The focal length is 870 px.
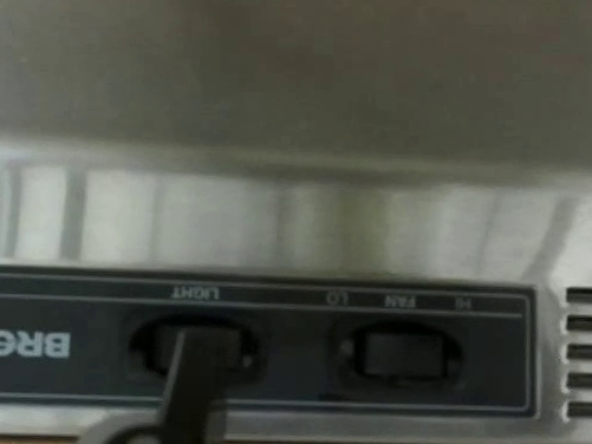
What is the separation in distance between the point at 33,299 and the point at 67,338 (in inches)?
0.45

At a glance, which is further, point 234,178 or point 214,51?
point 234,178

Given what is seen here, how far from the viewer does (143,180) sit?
7.68 inches

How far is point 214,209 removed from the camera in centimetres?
19.5

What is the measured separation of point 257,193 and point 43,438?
0.235 feet

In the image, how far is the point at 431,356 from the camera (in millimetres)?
191

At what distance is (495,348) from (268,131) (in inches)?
2.80

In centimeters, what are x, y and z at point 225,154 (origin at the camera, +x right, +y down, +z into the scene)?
(-1.6, -1.5, 19.5)

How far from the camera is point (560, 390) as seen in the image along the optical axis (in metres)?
0.196

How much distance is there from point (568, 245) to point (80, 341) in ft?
0.371

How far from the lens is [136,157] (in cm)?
19.5

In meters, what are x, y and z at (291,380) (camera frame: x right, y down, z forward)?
(-0.001, 0.035, 0.191)

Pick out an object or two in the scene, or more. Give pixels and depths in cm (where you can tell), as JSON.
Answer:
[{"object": "fan switch", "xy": [403, 357], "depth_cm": 18.9}, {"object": "light switch", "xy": [162, 347]}, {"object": "black control strip", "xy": [303, 354], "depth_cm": 19.2}]

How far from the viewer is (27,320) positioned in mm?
189

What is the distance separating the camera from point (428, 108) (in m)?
0.180

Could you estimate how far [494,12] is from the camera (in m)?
0.153

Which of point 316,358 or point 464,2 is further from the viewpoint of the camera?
point 316,358

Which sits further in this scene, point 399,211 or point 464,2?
point 399,211
